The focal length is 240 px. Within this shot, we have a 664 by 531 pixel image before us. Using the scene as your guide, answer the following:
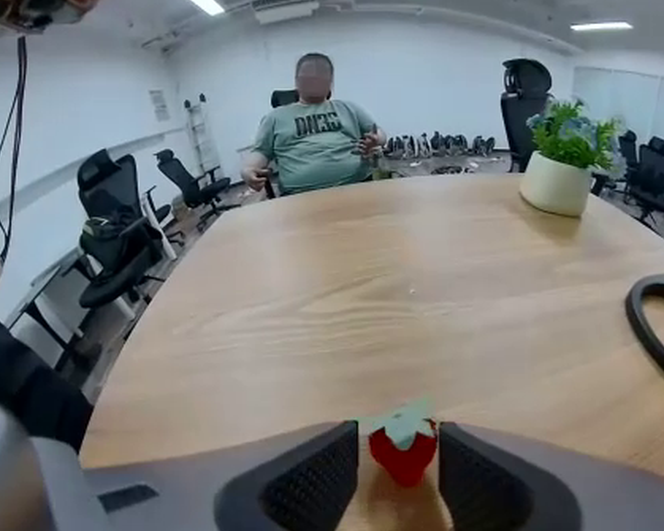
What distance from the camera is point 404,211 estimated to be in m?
0.340

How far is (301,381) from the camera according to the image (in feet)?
0.489

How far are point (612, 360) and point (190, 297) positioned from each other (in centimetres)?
41.0

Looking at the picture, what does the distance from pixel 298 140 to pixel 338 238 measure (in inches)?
42.42

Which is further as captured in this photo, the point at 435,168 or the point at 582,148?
the point at 435,168

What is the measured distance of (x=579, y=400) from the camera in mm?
77

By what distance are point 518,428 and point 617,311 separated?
0.160m

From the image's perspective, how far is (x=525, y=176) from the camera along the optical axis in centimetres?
31.7

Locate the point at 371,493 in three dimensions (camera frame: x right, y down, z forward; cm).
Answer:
(1.2, 10.8, 8.3)

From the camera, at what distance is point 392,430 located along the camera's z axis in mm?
89

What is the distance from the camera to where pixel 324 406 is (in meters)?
0.130

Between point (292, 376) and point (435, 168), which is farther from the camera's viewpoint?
point (435, 168)

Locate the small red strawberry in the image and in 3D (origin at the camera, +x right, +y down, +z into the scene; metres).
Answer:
(400, 458), at (0.027, 0.090, 0.086)

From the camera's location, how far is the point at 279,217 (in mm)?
419

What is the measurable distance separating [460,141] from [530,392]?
5544 mm

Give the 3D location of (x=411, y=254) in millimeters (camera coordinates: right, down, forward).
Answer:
(82, -13, 242)

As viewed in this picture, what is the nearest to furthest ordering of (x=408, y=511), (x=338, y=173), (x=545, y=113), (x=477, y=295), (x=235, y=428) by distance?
(x=408, y=511), (x=235, y=428), (x=477, y=295), (x=545, y=113), (x=338, y=173)

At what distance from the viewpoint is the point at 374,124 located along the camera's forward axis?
50.11 inches
